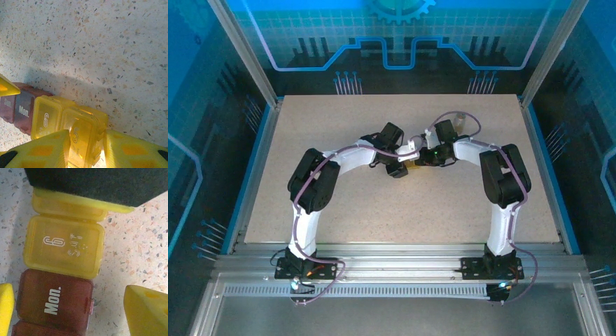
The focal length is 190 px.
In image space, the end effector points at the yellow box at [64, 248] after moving up.
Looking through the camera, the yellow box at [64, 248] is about 10 cm away.
